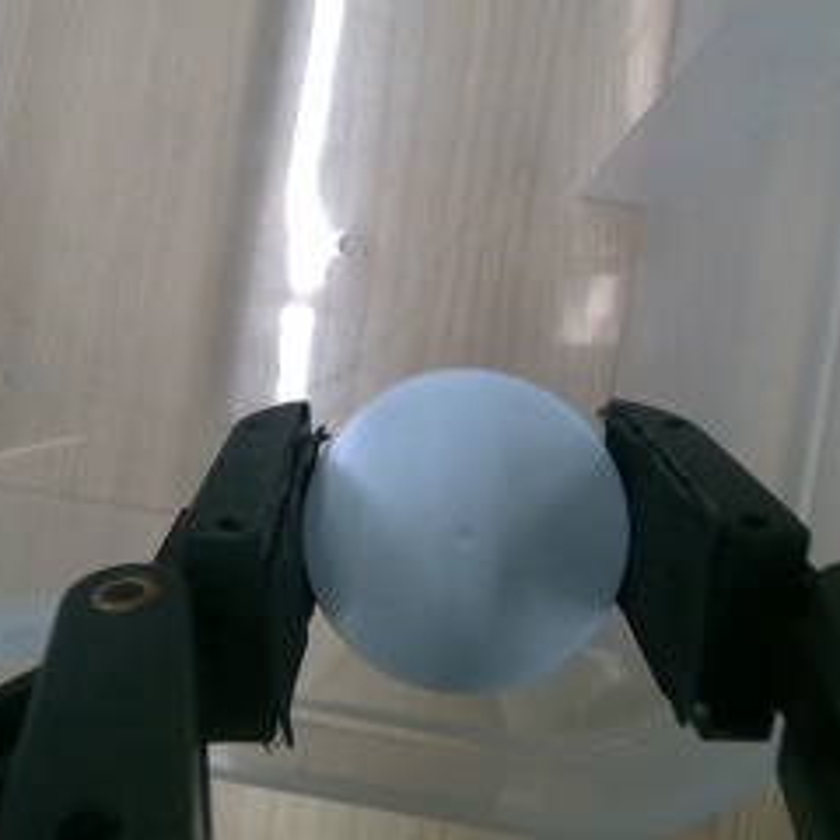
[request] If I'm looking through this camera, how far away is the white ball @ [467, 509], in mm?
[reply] 86 millimeters
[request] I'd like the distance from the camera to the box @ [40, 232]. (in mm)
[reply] 188 millimeters
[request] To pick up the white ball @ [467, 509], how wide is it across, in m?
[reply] 0.04 meters
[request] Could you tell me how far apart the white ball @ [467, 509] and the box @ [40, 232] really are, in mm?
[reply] 150 millimeters
